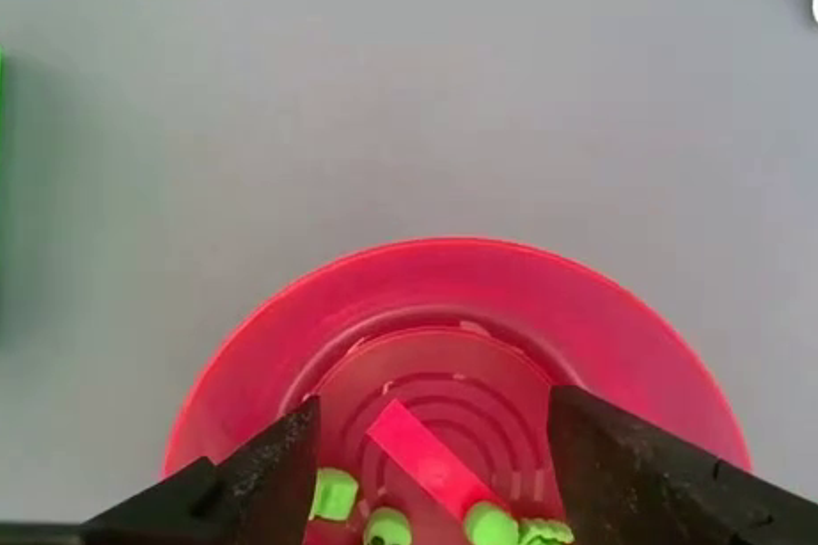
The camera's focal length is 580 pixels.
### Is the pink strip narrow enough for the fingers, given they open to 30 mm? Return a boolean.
True

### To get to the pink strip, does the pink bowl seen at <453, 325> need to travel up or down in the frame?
down

